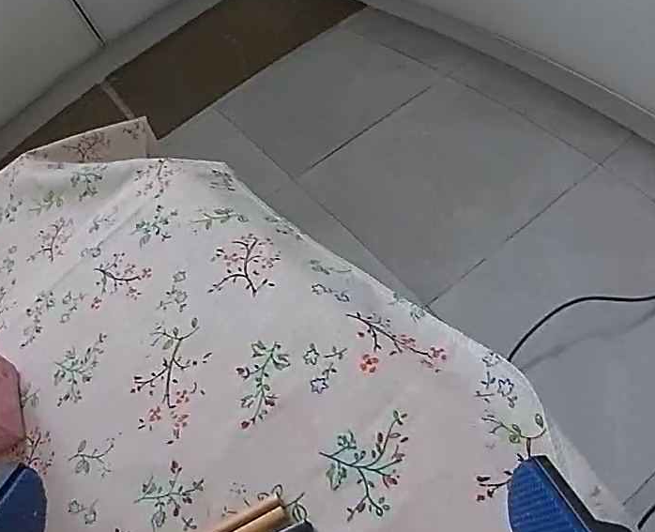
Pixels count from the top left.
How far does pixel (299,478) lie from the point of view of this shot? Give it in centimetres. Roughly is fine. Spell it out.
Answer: twenty-eight centimetres
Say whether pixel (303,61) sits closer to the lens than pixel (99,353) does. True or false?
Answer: false
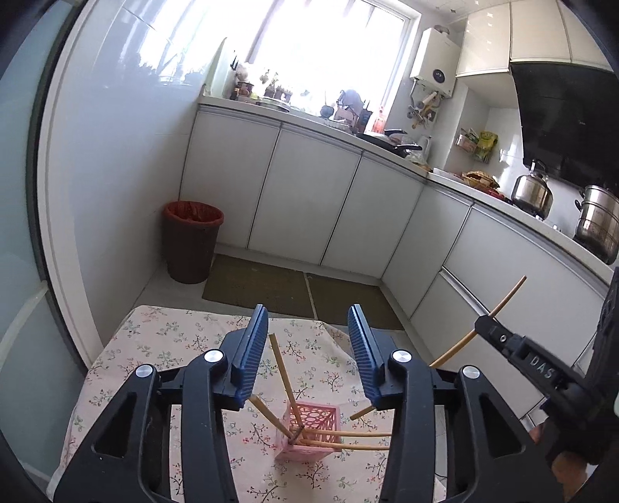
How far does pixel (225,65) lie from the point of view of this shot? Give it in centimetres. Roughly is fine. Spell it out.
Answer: eighty-seven centimetres
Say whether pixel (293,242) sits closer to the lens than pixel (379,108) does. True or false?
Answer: true
